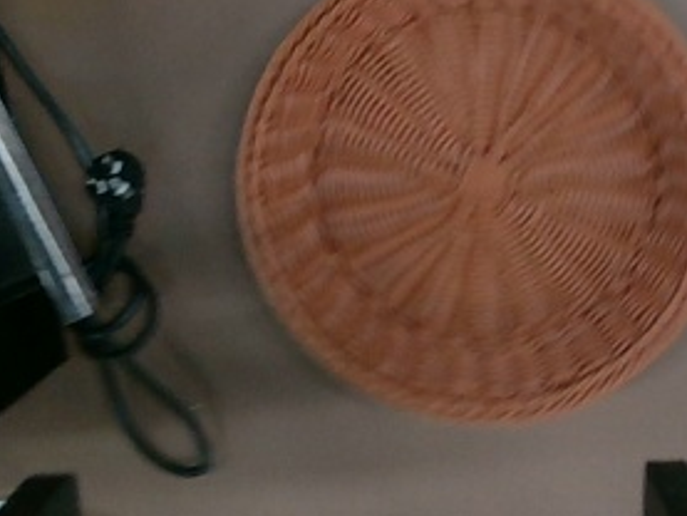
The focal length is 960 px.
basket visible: YES
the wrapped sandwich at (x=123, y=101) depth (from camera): not in the image
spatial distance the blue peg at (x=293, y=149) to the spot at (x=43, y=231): not in view
